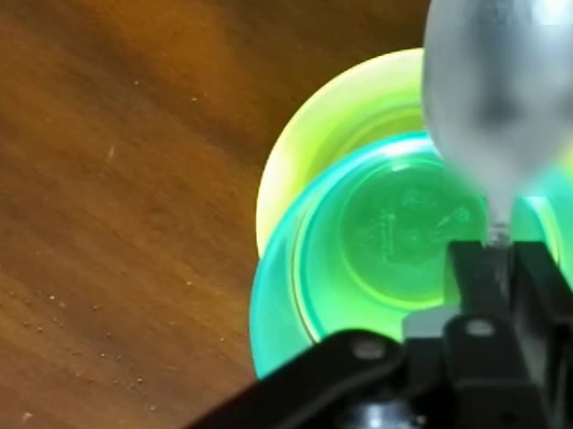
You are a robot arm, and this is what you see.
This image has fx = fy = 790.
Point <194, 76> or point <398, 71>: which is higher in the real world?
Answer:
It's point <398, 71>.
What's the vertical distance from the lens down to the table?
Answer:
The camera is at 31.4cm.
